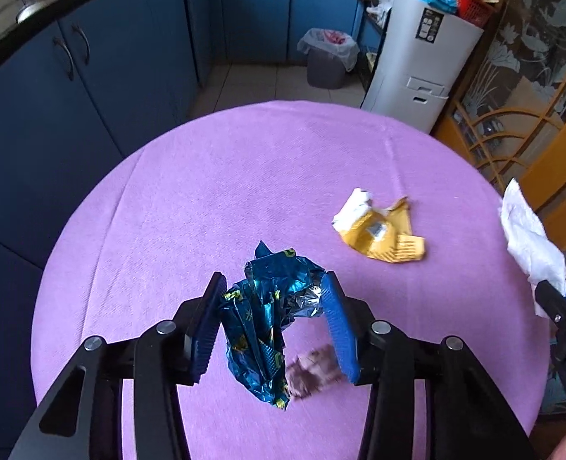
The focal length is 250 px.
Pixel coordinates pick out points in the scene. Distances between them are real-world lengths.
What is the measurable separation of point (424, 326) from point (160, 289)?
19.8 cm

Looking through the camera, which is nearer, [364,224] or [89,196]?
[364,224]

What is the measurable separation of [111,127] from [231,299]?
621 millimetres

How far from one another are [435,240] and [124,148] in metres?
0.713

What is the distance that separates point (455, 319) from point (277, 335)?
0.522ft

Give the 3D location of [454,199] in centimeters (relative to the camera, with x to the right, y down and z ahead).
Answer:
(17.4, -2.9, 21.2)

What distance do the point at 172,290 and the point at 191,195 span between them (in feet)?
0.262

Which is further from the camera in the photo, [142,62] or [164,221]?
[142,62]

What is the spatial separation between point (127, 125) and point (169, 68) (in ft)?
1.176

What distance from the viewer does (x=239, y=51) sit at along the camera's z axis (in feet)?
3.961

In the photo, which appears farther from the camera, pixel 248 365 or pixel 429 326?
pixel 429 326

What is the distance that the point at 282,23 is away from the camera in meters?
1.041

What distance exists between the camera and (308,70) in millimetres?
1182

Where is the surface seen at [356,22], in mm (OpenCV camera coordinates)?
(421, -1134, 1006)

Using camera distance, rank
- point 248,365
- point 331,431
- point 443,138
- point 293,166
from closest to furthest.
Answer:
point 248,365
point 331,431
point 293,166
point 443,138

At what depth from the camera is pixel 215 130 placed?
9.18 inches

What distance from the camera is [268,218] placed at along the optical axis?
194 mm

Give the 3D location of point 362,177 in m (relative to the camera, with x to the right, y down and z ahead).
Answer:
(0.071, -0.047, 0.216)

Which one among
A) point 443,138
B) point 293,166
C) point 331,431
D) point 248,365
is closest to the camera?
point 248,365

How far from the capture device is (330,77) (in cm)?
115.4

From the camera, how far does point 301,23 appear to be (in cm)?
104.1

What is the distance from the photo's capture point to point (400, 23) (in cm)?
59.2

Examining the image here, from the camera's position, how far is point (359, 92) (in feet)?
4.029
